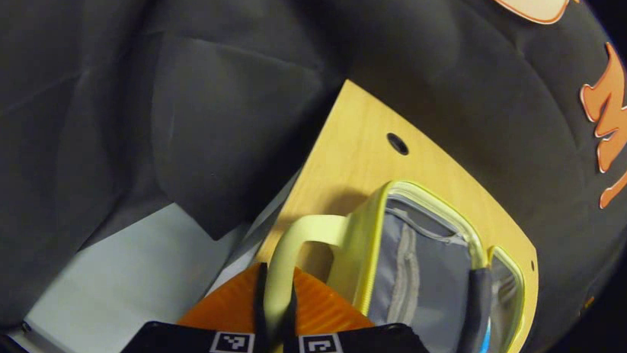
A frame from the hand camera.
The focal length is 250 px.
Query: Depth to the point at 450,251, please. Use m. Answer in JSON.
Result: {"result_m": 0.268}
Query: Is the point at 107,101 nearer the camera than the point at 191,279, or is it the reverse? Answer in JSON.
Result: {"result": "point at 107,101"}
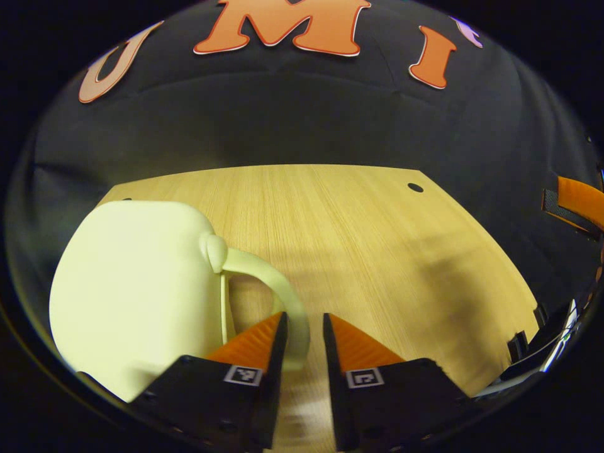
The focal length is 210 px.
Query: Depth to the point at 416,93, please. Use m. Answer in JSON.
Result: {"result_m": 0.388}
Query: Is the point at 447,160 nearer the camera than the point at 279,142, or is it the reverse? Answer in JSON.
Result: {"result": "point at 279,142"}
